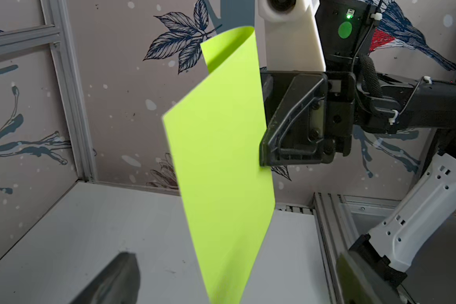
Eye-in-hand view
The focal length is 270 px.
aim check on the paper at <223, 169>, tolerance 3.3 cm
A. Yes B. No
A.
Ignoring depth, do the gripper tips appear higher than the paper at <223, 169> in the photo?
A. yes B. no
B.
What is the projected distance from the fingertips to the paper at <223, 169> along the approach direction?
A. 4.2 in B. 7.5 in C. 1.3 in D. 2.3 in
C.
